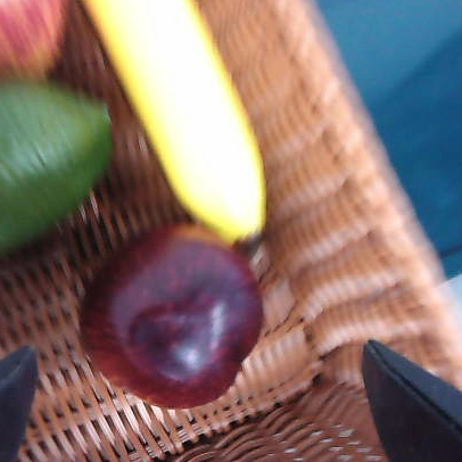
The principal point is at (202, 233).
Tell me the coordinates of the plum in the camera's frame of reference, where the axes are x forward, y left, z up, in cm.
(16.1, 0.9, -2.6)

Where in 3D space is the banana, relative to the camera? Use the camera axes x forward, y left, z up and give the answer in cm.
(19.4, 0.9, 5.5)

